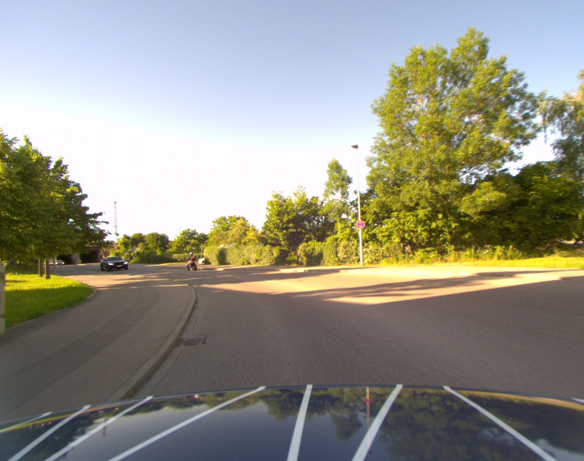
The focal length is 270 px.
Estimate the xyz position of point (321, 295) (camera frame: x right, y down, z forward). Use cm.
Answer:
(109, 228, 909)

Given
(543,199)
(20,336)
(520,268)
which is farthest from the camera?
(543,199)

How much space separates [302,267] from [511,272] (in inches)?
539

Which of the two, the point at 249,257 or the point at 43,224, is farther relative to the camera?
the point at 249,257

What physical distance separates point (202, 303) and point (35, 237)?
404 inches

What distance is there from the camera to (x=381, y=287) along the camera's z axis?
10019 mm

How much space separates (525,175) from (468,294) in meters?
14.1

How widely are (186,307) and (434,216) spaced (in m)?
14.3

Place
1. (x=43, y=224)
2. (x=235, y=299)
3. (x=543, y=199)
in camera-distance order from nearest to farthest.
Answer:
(x=235, y=299) < (x=43, y=224) < (x=543, y=199)

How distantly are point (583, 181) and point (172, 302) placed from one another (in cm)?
2595

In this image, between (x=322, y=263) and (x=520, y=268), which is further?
(x=322, y=263)

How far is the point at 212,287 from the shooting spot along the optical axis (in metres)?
13.2

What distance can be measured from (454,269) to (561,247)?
32.0 ft

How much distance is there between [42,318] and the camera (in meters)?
7.06

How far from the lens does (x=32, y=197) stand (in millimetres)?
12868

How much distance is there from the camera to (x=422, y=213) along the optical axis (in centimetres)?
1594

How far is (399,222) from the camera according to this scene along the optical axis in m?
17.6

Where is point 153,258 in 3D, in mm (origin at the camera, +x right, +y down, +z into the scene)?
(-25409, 5410, 51168)

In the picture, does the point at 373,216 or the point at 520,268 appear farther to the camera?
the point at 373,216

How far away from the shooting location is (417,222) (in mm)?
16786

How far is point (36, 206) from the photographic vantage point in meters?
13.2

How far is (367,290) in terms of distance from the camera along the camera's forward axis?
9.52 metres

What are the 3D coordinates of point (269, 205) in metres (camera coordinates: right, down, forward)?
(-1.86, -2.19, 24.25)
